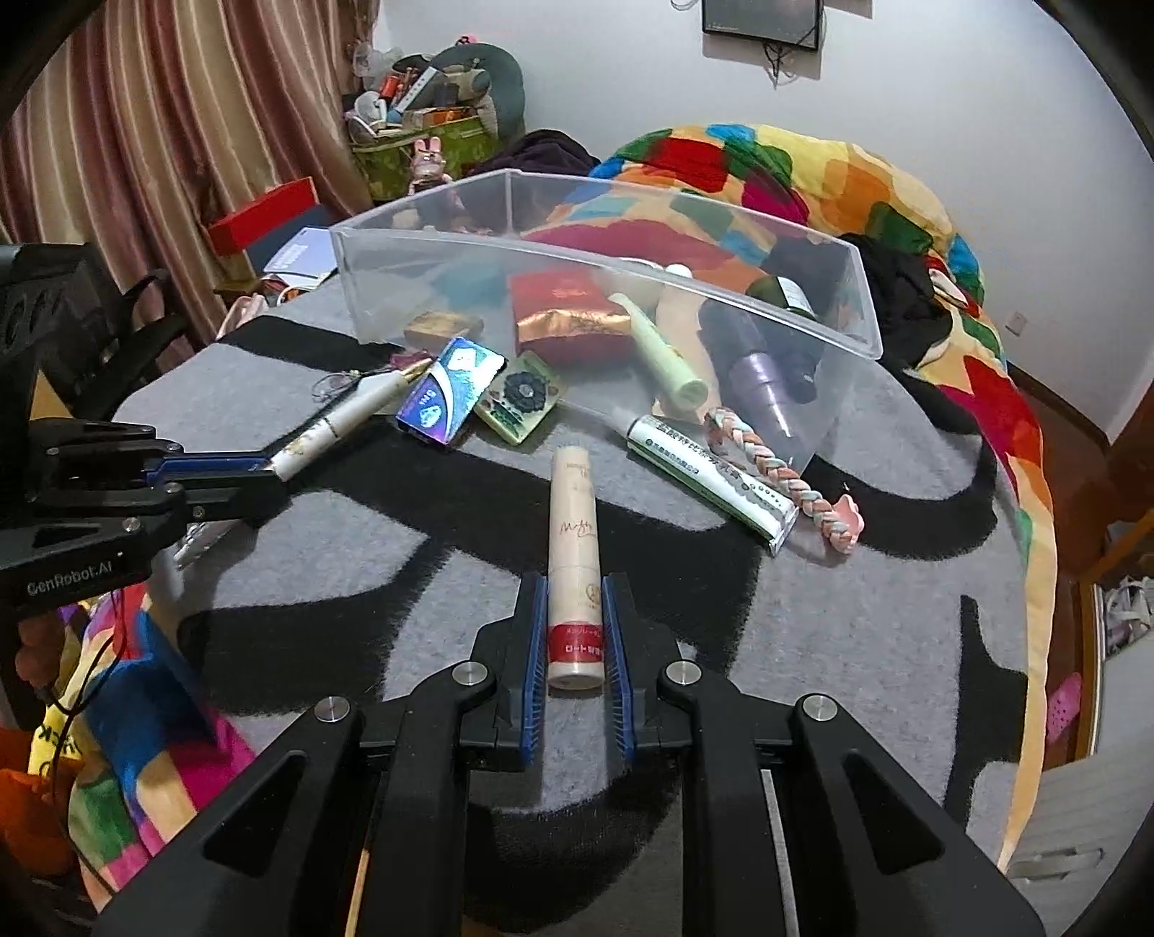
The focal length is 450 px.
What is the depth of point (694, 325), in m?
0.138
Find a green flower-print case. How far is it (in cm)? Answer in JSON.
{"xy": [521, 401], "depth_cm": 17.7}
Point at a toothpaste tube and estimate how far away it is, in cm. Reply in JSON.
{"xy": [711, 480], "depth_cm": 15.4}
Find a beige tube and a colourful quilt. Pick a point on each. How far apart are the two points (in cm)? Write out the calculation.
Beige tube: at (574, 548), depth ≈ 12.8 cm
Colourful quilt: at (794, 174), depth ≈ 60.3 cm
Offset in the image plane ≈ 71.9 cm
Depth offset = 60.3 − 12.8 = 47.5 cm
Distance = √(offset in the image plane² + depth offset²) = √(71.9² + 47.5²) = 86.2 cm
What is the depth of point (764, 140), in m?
0.614
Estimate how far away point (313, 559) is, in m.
0.139
